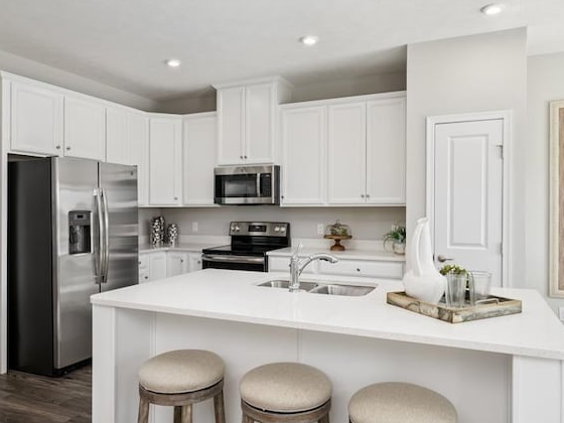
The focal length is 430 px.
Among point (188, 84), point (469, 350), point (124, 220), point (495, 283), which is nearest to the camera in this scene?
point (469, 350)

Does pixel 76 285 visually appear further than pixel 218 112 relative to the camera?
No

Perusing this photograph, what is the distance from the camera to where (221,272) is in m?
2.82

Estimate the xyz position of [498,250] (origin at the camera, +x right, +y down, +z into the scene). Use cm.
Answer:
(162, 29, 319)

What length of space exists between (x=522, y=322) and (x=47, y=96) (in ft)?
12.5

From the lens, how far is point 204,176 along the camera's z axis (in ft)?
15.7

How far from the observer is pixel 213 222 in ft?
16.9

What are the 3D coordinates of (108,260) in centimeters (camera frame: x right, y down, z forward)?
(-147, 41, 370)

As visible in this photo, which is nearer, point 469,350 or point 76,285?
point 469,350

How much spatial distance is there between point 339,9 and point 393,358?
7.30 ft

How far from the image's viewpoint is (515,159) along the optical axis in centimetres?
314

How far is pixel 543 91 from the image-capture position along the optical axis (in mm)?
3639

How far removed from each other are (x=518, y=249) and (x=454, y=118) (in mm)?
1094

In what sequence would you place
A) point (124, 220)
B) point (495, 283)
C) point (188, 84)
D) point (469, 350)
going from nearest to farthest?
point (469, 350), point (495, 283), point (124, 220), point (188, 84)

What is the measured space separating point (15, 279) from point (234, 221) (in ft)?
7.34

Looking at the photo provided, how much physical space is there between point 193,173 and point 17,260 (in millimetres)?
1942

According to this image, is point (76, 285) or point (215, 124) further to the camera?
point (215, 124)

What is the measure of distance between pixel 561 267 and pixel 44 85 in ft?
15.1

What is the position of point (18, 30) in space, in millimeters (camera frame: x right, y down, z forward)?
(-1962, -1348, 3263)

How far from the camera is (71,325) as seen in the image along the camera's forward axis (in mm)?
3405

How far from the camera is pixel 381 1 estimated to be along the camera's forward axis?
2719 millimetres

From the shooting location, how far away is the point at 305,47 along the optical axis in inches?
140

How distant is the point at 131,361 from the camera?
2.19 metres
